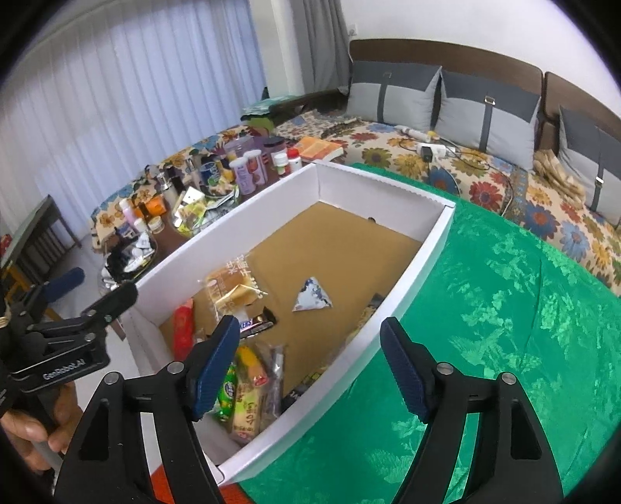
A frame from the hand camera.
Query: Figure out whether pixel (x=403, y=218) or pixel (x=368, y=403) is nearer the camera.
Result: Pixel (x=368, y=403)
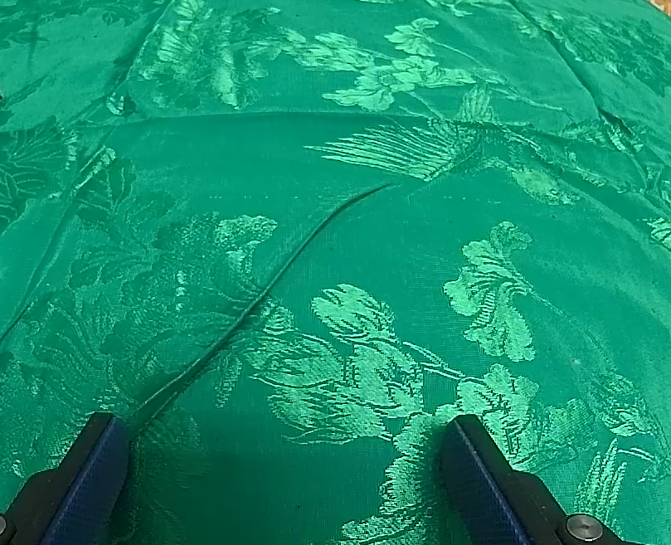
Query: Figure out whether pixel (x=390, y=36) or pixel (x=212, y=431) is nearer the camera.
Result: Pixel (x=212, y=431)
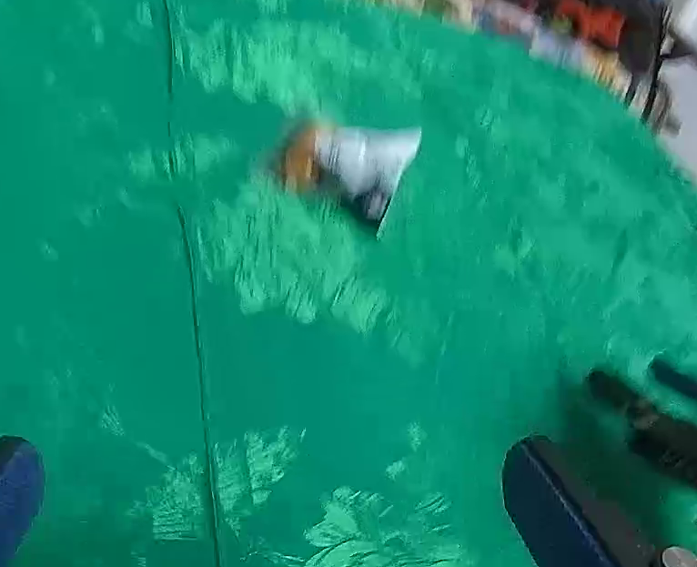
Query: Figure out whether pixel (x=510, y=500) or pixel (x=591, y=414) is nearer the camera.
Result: Pixel (x=510, y=500)
